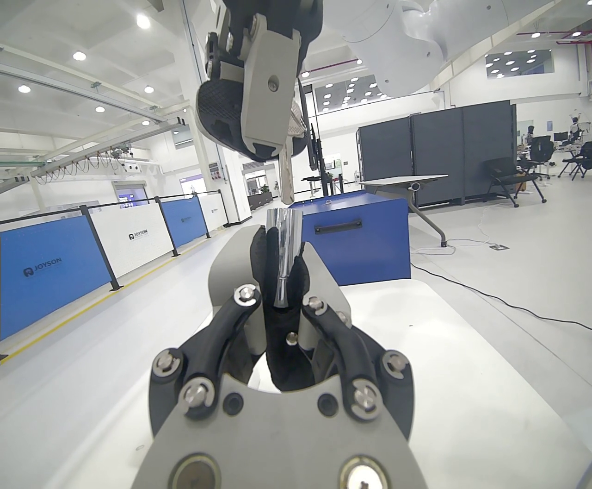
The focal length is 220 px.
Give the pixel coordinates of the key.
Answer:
[286, 178]

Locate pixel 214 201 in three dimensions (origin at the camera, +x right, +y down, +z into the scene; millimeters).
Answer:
(-1841, -1264, 5937)

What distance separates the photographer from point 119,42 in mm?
3313

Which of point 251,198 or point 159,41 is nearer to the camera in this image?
point 159,41

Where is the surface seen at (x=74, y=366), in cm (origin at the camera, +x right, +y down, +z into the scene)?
(-152.2, 86.0, 149.7)

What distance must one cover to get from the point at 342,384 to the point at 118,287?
3931mm

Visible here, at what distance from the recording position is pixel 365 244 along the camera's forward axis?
68.3 cm

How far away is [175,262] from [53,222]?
1.768 m

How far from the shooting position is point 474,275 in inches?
65.42

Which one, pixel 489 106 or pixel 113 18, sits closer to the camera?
pixel 113 18

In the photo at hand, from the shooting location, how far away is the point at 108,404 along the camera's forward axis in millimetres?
1125

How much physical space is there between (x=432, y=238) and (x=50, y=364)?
12.724ft

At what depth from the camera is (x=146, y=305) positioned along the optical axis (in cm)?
235.1

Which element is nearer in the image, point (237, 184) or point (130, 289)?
point (130, 289)

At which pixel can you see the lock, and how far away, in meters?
(283, 263), 0.108 meters

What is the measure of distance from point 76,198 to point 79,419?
6041 mm

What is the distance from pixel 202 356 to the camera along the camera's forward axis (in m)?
0.068

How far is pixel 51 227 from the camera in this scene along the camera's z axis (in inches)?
97.77

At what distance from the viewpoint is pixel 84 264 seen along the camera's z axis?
2818 millimetres
